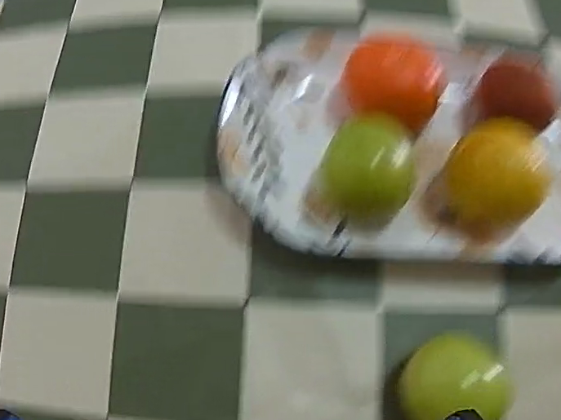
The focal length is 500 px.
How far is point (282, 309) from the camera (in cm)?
29.4
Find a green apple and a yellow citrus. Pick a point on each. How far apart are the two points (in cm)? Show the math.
Green apple: pixel (367, 176), depth ≈ 25.5 cm
Yellow citrus: pixel (496, 183), depth ≈ 24.0 cm
Offset across the image ≈ 7.1 cm
Depth offset = 25.5 - 24.0 = 1.5 cm
Straight-line distance = √(offset across the image² + depth offset²) = √(7.1² + 1.5²) = 7.3 cm
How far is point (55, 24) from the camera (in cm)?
37.7
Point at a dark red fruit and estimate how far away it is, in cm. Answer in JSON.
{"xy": [514, 95], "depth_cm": 25.8}
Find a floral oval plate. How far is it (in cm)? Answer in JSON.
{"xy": [276, 138], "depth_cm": 31.5}
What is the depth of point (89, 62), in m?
0.36
